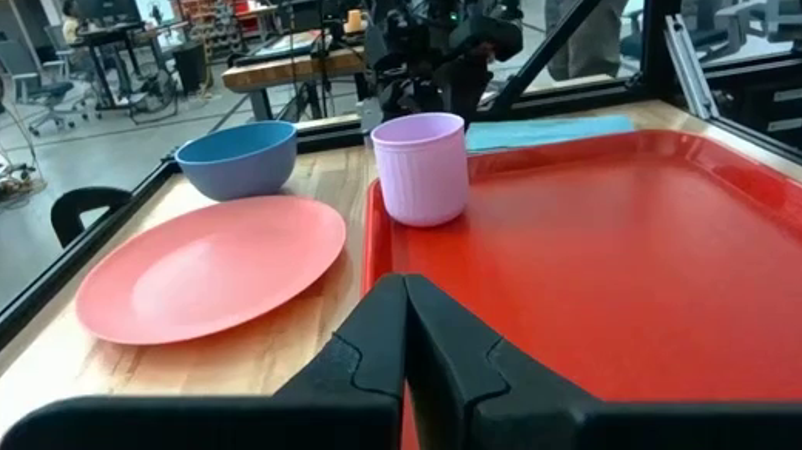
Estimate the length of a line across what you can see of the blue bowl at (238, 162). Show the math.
Actual span ≈ 12.9 cm
Edge pixels: (183, 169), (294, 153)
Span in pixels = sqrt((294 - 183)^2 + (169 - 153)^2) = 112 px
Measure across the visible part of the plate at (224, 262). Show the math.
Actual span ≈ 24.9 cm
Edge pixels: (80, 318), (343, 220)
Span in pixels = sqrt((343 - 80)^2 + (318 - 220)^2) = 281 px
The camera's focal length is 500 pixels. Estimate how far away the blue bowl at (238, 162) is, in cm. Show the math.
Distance = focal length * actual span / span in pixels = 500 * 12.9 / 112 = 57.6 cm
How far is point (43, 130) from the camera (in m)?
5.167
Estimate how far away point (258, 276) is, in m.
0.467
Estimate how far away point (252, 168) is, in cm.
56.9
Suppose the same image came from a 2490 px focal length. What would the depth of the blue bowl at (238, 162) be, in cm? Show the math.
Distance = focal length * actual span / span in pixels = 2490 * 12.9 / 112 = 286.8 cm
